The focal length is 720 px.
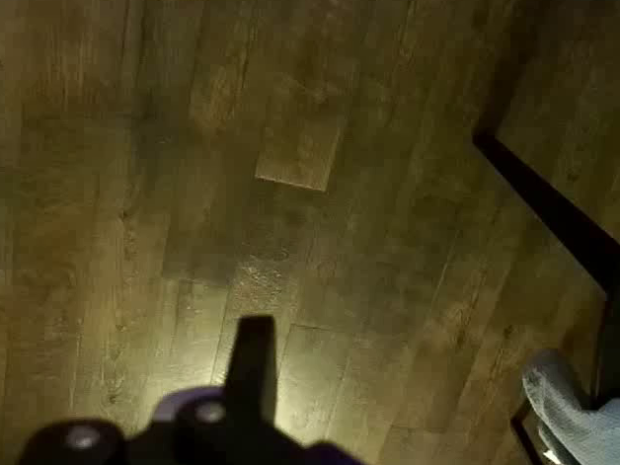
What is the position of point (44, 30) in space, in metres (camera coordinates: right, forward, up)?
(-0.436, 1.241, 0.332)

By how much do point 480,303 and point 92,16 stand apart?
2.954 feet

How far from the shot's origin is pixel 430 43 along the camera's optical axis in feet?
4.215

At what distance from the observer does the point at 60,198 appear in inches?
53.01

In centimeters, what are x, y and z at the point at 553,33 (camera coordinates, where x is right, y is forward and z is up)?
(43.1, 129.1, 35.2)

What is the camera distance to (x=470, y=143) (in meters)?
1.349

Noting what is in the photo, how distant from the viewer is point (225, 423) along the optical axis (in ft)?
0.372

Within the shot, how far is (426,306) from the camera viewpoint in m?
1.469

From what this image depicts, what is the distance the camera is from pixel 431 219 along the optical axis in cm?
140.1

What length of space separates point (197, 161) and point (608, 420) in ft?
2.743

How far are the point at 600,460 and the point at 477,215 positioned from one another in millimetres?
662

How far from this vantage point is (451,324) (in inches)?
58.61

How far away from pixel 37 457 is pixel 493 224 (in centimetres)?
136.8

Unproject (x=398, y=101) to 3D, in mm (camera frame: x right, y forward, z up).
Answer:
(160, 1317, 235)

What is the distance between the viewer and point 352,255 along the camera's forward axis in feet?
4.657

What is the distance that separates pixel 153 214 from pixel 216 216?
116 millimetres

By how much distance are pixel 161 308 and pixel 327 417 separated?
0.433 m

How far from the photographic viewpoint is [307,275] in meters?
1.430
